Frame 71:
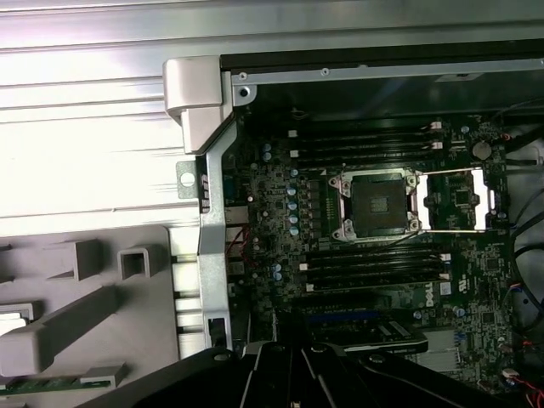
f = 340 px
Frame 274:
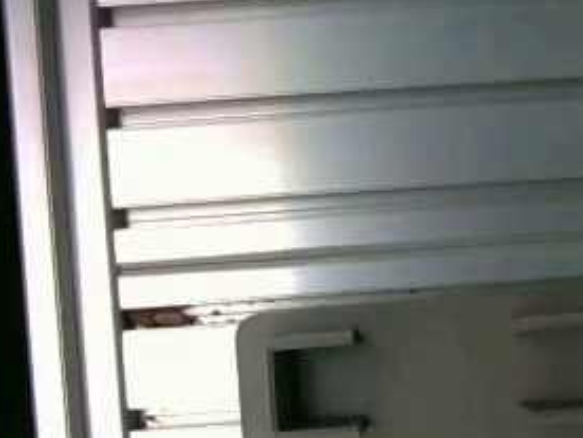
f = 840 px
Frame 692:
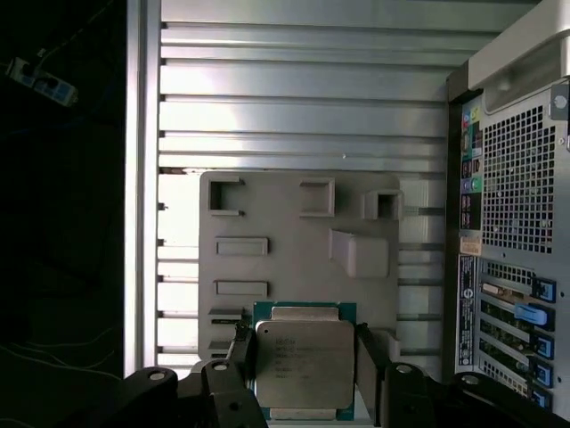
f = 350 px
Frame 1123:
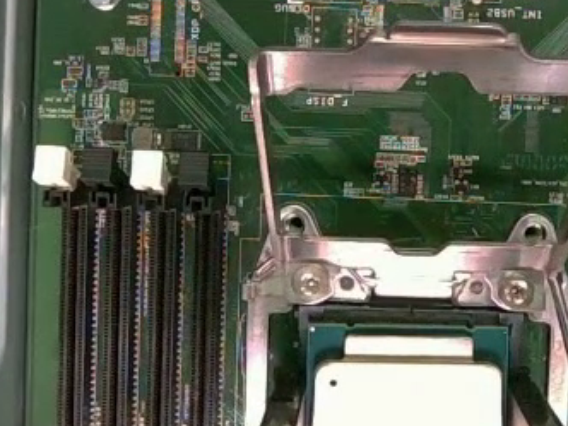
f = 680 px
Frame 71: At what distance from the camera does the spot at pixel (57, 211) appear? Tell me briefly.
Approximately 367 millimetres.
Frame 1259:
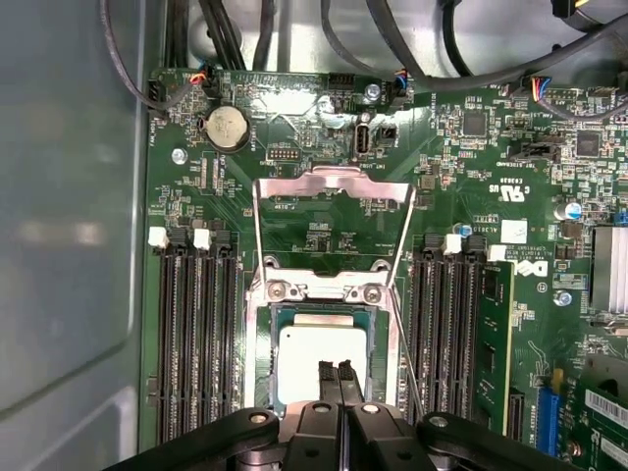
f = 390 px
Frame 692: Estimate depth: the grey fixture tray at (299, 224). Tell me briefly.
Its depth is about 384 millimetres.
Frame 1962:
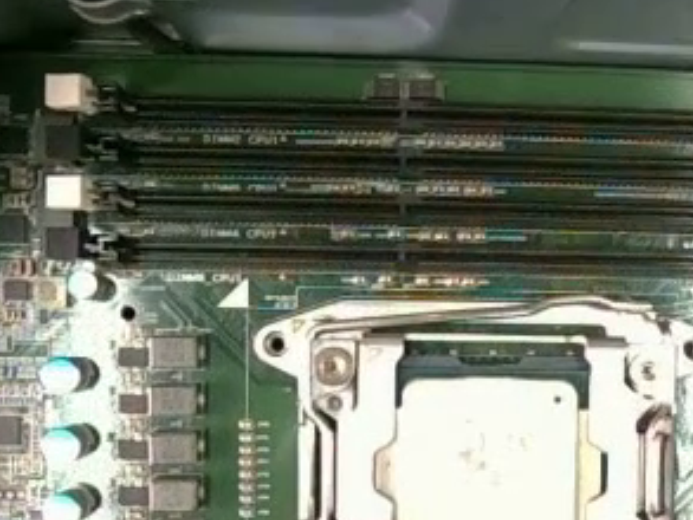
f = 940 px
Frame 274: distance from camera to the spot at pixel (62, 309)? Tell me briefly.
Close to 344 millimetres.
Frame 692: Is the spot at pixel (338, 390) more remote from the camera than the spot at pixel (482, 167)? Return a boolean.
false
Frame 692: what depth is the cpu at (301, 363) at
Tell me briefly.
Close to 146 millimetres.
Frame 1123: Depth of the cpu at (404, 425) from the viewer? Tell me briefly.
Depth: 151 millimetres.
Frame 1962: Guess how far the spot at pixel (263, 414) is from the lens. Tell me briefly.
210 millimetres.
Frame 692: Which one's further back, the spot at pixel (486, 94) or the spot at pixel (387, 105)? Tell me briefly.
Probably the spot at pixel (387, 105).
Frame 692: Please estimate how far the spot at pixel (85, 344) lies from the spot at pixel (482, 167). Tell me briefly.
The distance is about 1346 millimetres.
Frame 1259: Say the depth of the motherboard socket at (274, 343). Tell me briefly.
About 194 millimetres.
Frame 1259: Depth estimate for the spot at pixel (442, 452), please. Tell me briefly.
I'd say 101 millimetres.
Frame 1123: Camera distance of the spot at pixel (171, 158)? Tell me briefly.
Somewhere near 152 millimetres.
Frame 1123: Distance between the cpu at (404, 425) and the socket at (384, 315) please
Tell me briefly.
That's roughly 24 millimetres.
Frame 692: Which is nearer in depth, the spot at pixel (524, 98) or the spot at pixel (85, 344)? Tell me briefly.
The spot at pixel (524, 98).
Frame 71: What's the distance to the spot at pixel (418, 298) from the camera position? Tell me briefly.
It's roughly 361 millimetres from the lens.
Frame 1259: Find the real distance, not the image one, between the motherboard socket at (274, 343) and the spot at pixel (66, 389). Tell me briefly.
Looks like 89 millimetres.
